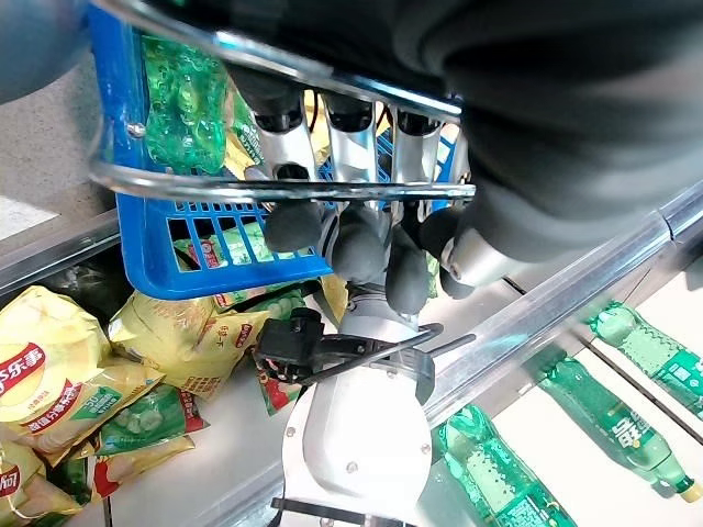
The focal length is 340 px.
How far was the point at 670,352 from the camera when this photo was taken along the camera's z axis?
0.46m

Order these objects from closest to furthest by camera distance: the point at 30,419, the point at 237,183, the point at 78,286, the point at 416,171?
the point at 237,183 → the point at 416,171 → the point at 30,419 → the point at 78,286

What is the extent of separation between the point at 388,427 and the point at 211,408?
1.543 ft

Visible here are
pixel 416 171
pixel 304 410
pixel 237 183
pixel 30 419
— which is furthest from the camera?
pixel 30 419

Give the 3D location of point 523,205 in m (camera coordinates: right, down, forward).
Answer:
(0.032, -0.015, 0.067)

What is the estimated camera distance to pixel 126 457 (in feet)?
1.58

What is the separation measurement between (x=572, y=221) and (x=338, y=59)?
2.18 inches

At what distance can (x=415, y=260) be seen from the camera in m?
0.13

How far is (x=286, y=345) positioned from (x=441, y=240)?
11.6 centimetres

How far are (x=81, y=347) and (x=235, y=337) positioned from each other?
193 mm

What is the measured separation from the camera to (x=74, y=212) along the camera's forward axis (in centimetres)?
58.1

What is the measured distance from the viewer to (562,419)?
0.55 metres

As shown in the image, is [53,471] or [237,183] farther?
[53,471]

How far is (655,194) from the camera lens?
58 millimetres

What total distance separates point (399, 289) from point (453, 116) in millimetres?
62

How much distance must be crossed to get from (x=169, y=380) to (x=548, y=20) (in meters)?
0.58

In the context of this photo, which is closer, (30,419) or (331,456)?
(331,456)

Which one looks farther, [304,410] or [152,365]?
[152,365]

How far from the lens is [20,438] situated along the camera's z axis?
1.362 feet

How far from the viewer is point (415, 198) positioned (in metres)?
0.11

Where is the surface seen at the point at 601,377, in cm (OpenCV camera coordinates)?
(39.4, 15.4, 56.1)

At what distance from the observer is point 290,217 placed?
11.1cm

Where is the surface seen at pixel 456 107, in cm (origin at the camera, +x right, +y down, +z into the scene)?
(2.4, -4.3, 8.4)
